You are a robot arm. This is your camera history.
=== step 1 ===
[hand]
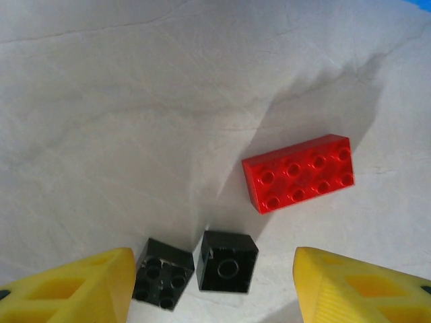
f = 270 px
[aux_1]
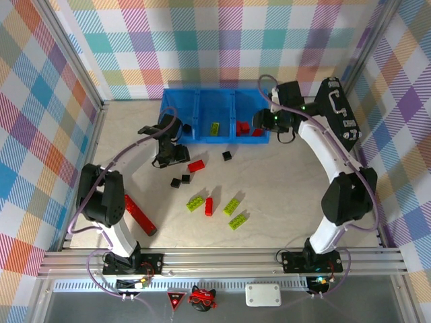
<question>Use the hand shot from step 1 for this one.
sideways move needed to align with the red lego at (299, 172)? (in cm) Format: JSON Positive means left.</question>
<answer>{"left_cm": -5.1}</answer>
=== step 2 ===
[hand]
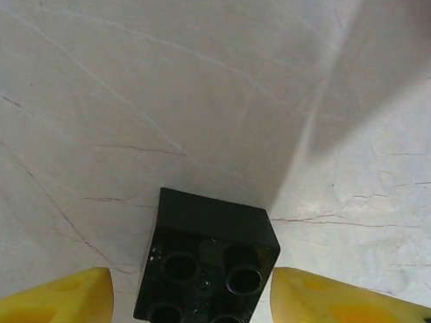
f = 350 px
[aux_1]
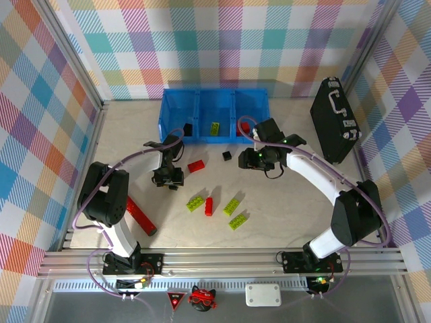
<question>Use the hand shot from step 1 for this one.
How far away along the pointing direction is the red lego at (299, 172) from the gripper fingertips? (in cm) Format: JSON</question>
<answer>{"answer_cm": 6.7}</answer>
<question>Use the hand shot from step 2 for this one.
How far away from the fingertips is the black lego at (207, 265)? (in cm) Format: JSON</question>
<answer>{"answer_cm": 1.3}</answer>
